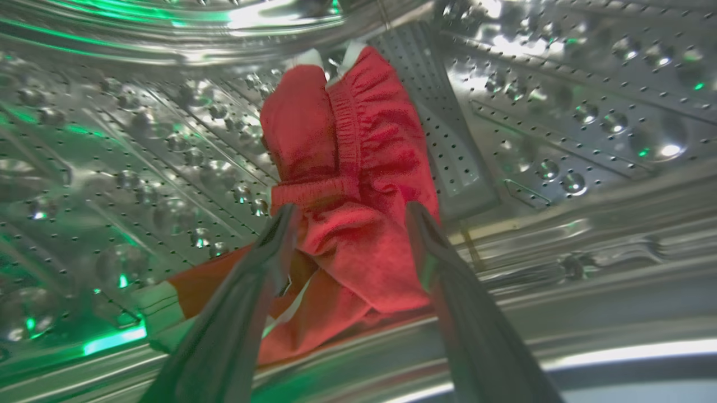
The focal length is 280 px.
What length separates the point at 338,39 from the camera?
28.4 cm

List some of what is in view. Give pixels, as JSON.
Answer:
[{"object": "perforated steel drum", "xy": [560, 129]}]

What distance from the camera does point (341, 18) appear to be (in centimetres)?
27.3

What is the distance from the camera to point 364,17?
0.275 m
